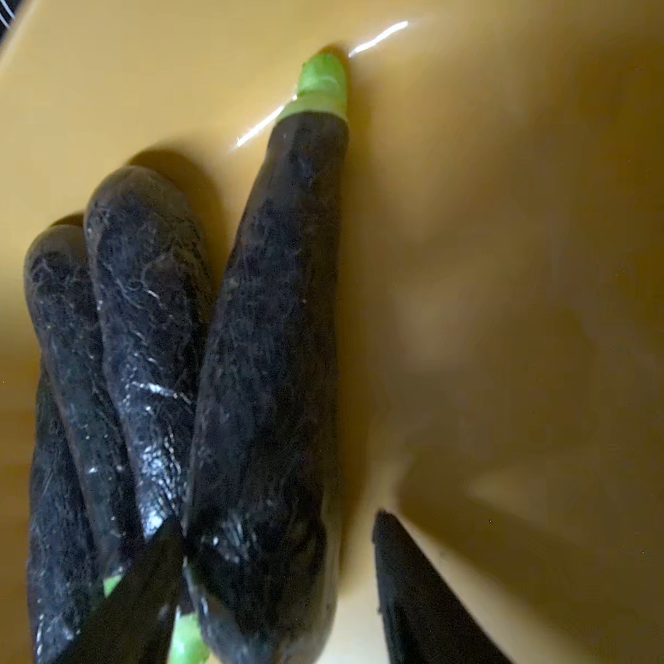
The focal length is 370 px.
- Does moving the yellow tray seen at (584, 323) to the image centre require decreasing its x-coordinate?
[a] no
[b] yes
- b
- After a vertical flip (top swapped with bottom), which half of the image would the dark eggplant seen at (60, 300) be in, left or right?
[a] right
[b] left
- b
